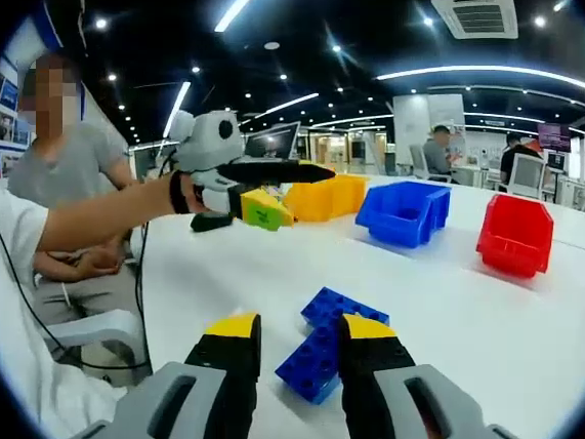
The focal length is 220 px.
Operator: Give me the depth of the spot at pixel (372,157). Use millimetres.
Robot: Around 4523 millimetres.
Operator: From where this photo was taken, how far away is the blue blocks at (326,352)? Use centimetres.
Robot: 10 centimetres.
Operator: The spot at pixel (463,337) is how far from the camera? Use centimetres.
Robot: About 12 centimetres.
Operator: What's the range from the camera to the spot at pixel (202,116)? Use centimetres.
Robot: The camera is 20 centimetres from the spot at pixel (202,116).
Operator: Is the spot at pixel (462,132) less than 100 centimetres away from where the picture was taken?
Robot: No
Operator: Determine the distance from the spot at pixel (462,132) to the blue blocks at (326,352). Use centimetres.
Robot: Estimated: 415 centimetres.
